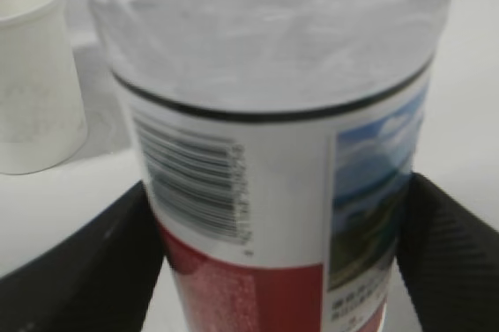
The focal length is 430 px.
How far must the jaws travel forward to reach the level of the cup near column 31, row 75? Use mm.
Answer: 102 mm
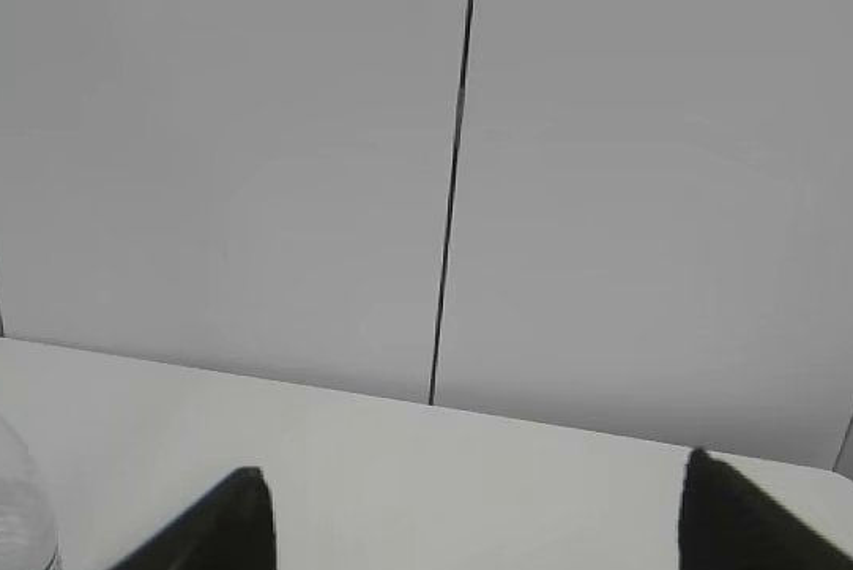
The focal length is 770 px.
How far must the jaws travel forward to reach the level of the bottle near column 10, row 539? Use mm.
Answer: 166 mm
